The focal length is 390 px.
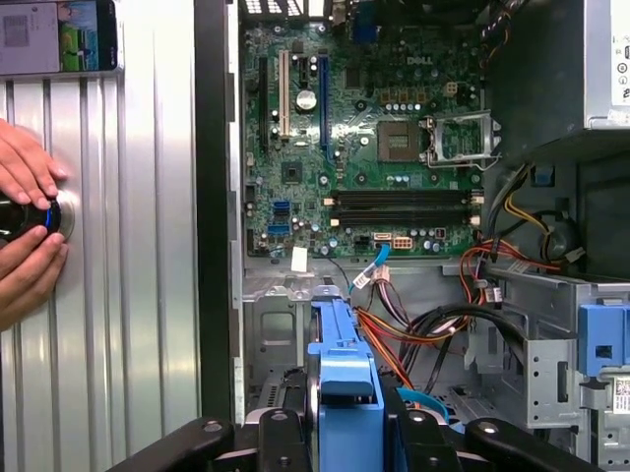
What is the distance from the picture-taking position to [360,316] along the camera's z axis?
0.377 metres

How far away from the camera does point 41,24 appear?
0.399 metres

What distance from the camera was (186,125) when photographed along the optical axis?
0.415 m

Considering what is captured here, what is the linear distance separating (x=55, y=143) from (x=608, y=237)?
56.8cm

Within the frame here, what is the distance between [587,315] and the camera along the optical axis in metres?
0.251

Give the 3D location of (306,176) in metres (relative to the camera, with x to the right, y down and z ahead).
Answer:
(-0.008, -0.066, 0.399)

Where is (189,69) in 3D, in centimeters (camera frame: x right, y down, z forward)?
(-13.4, -18.3, 41.3)

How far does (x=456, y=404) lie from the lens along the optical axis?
1.273 ft

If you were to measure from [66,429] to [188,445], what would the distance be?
0.435 metres

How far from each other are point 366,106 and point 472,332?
0.245 meters

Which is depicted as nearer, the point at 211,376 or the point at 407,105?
the point at 211,376

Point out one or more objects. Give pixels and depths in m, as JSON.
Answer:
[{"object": "knob", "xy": [34, 218], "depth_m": 0.378}, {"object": "motherboard", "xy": [364, 128], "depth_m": 0.398}, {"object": "table", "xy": [148, 246], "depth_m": 0.418}, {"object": "disk", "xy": [345, 364], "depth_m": 0.131}]

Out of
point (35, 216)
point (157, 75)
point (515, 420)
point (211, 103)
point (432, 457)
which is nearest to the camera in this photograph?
point (432, 457)

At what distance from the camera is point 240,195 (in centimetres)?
25.1

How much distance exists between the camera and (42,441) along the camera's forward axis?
422mm

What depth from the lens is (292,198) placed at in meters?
0.399

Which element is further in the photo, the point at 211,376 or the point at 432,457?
the point at 211,376

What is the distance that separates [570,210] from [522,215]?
0.096 meters
